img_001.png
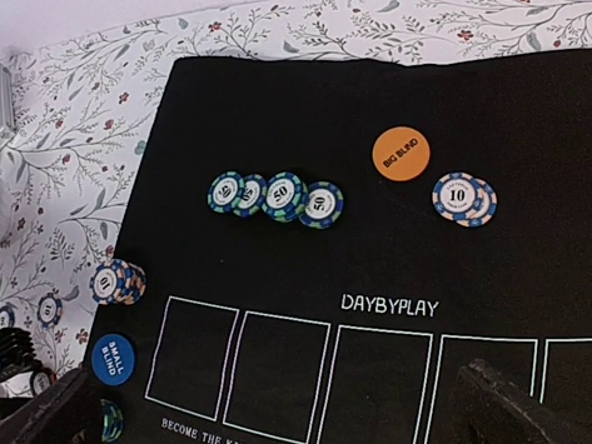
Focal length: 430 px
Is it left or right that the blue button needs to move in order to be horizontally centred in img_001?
right
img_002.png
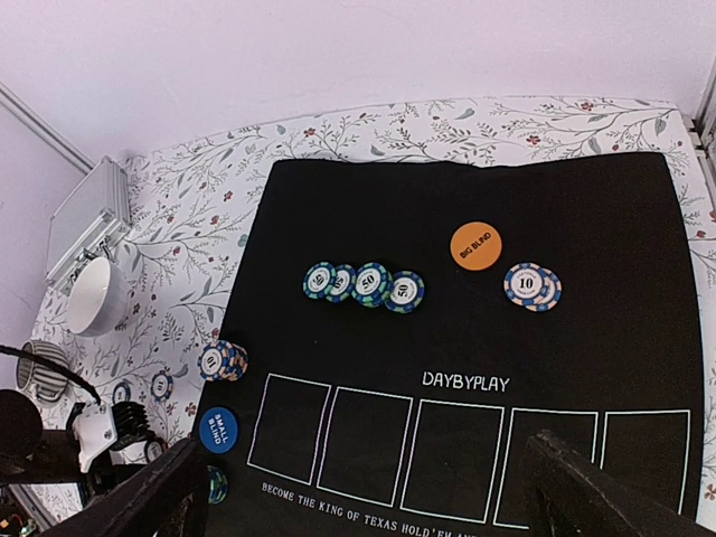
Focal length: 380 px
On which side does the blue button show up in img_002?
left
